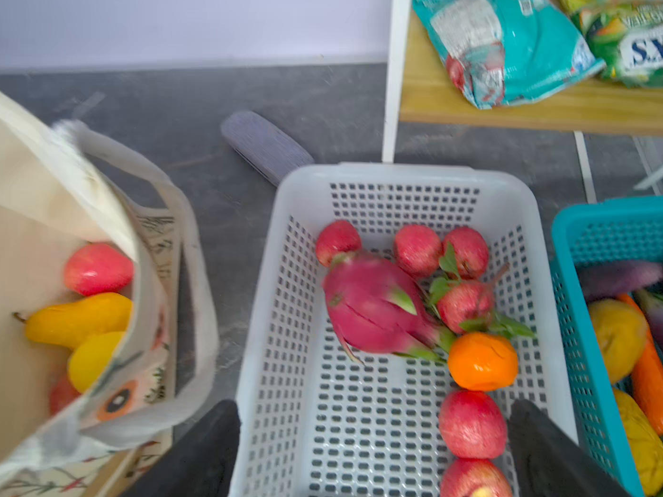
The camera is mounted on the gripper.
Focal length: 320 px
Is the eggplant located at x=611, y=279 neither right of the centre nor in the exact middle of the photo?
=> no
Which of the eggplant or the yellow fruit located at x=89, y=360 survives longer if the picture is cropped downward from its top?
=> the yellow fruit
Should I tell a person facing the camera to turn to their left from the eggplant to find the yellow fruit located at x=89, y=360?
=> no
To move the view from the red apple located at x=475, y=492 over to the yellow fruit located at x=89, y=360, should the camera pan left or right?
=> left
